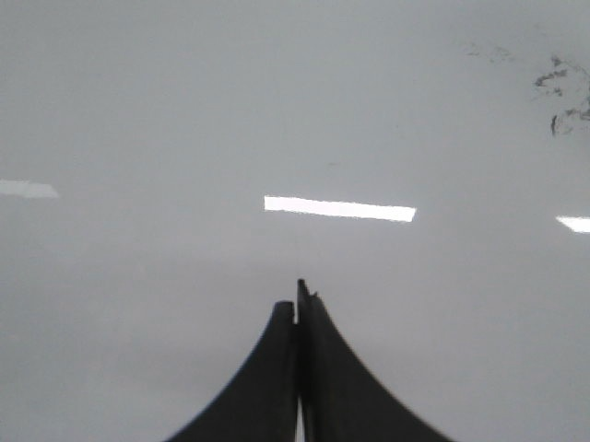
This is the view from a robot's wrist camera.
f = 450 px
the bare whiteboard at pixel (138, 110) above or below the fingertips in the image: above
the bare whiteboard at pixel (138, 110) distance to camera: 13.0 inches
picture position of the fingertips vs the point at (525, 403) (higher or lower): higher
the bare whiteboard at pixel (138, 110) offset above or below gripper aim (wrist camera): up 0.9 inches
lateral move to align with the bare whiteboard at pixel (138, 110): left 4.6 inches
